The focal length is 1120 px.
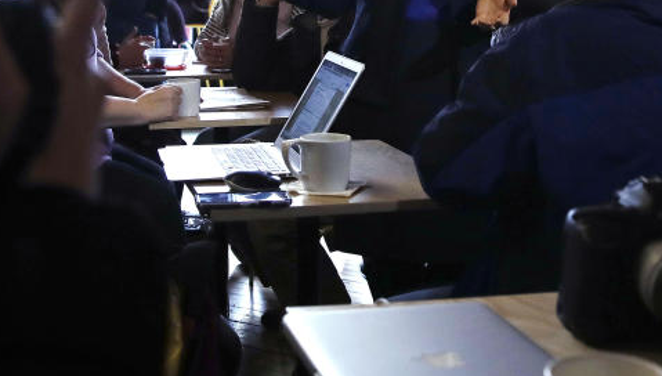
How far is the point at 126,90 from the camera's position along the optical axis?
0.63 meters

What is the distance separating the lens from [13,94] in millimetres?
347

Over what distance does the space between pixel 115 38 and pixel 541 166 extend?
76.4 inches

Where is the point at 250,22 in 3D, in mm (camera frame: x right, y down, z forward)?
(-242, -502, 3420)

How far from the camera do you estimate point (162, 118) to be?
205cm

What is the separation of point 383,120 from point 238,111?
21.7 inches

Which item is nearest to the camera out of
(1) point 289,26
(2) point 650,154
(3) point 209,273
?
(3) point 209,273

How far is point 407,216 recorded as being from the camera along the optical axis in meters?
2.44

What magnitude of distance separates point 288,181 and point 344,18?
1.12 meters

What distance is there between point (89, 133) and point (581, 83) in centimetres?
134

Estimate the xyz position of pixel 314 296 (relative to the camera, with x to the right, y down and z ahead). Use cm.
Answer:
(-3, 21, 219)

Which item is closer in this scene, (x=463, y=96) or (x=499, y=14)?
(x=463, y=96)

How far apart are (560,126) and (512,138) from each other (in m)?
0.09

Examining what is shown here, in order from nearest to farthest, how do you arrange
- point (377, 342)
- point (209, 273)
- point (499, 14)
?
point (209, 273), point (377, 342), point (499, 14)

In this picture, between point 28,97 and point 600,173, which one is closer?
point 28,97

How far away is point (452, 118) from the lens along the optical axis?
1.75 metres

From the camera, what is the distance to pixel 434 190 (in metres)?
1.78

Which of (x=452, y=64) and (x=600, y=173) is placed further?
(x=452, y=64)

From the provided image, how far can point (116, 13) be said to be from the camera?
9.54ft

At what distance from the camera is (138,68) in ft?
11.7

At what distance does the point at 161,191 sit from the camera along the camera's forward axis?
0.55 meters

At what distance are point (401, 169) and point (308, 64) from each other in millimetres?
1335

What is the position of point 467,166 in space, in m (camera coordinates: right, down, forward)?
(0.21, -0.03, 1.73)
